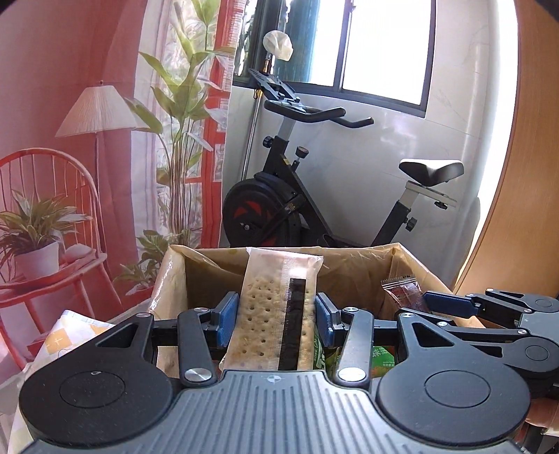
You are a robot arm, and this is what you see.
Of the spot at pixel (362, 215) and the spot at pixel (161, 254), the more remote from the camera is the spot at pixel (362, 215).
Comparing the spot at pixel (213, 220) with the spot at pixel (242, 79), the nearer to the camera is the spot at pixel (213, 220).
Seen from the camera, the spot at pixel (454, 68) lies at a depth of 0.743 m.
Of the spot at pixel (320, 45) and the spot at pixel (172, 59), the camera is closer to the spot at pixel (172, 59).
